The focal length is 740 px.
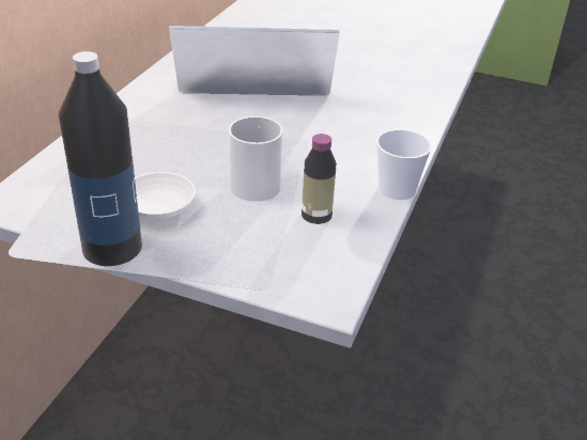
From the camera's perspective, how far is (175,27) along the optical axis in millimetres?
1339

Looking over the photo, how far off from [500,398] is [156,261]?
1.190m

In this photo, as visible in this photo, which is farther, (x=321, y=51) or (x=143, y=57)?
(x=143, y=57)

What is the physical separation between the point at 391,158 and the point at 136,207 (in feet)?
1.351

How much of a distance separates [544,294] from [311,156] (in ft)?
4.579

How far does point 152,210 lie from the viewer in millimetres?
1188

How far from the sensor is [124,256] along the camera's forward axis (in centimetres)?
108.4

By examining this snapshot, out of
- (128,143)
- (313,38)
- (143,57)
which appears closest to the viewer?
(128,143)

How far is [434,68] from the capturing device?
1.656 m

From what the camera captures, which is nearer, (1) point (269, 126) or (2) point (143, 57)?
(1) point (269, 126)

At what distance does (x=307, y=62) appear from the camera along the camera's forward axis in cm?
143.1

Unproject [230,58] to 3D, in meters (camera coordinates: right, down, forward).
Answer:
(-0.121, -0.312, 1.416)

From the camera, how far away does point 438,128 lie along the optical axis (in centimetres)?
144.2

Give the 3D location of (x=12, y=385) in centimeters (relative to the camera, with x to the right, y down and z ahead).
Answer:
(-63.8, 37.5, 169.3)

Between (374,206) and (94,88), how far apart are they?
505 millimetres

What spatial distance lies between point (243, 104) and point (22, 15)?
449 millimetres

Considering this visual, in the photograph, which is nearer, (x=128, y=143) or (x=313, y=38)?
(x=128, y=143)

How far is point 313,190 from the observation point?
3.758ft

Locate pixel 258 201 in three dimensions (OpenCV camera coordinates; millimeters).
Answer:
(-59, -31, 1226)

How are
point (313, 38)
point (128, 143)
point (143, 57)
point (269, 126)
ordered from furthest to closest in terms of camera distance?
point (143, 57) → point (313, 38) → point (269, 126) → point (128, 143)

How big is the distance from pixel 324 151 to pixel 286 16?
0.857m

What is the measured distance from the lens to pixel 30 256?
1.095 metres

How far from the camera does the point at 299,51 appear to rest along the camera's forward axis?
55.17 inches
